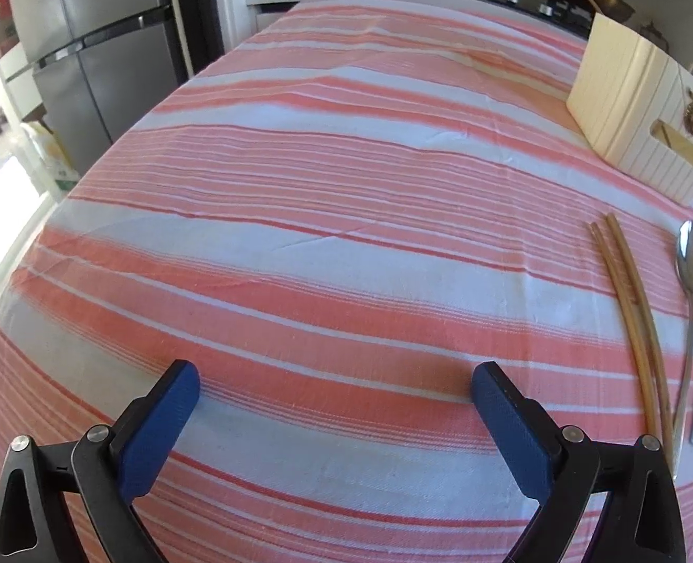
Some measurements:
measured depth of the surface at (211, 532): 3.1 inches
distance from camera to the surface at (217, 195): 6.3 inches
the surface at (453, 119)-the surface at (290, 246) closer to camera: the surface at (290, 246)
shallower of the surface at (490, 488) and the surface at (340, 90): the surface at (490, 488)
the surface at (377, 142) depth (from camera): 7.3 inches
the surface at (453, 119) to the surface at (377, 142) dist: 2.8 inches
